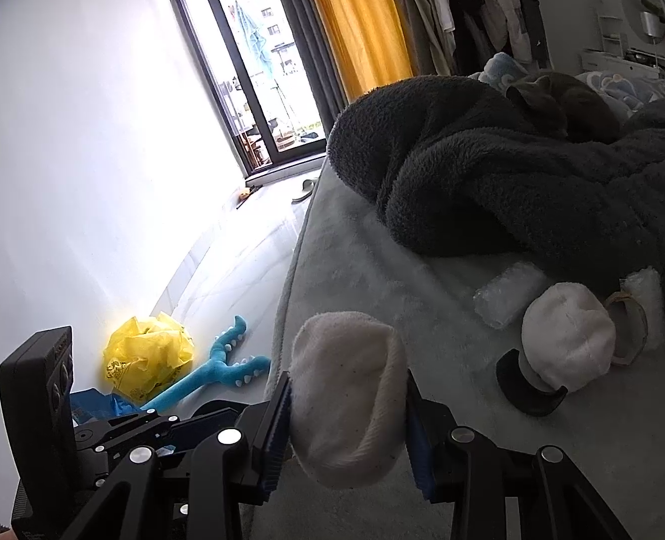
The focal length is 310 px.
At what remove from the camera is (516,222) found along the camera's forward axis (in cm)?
21.7

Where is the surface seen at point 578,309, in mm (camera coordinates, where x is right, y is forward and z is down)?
(148, 141, 20)

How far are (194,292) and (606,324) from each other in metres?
1.433

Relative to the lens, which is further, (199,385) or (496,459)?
(199,385)

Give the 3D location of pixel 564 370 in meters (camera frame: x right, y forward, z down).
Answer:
(0.140, 0.139, 0.057)

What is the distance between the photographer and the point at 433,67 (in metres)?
1.324

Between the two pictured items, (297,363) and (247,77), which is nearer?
(297,363)

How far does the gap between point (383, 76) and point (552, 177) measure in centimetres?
174.7

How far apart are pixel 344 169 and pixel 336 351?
0.315m

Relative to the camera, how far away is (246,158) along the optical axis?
2258mm

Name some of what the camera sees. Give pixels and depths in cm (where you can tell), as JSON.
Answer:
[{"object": "white rolled sock", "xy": [347, 406], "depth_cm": 8.6}, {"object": "clear plastic wrapper", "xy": [507, 296]}, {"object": "yellow bag", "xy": [149, 356], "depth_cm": 84.1}]

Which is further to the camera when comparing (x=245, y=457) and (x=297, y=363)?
(x=297, y=363)

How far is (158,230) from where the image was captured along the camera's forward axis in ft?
4.187

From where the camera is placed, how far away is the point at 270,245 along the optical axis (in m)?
1.405

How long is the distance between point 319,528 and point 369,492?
0.037 meters

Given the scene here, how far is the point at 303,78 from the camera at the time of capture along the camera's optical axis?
1.916 m

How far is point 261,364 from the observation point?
0.816m

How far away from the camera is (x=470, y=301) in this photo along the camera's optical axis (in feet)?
0.790
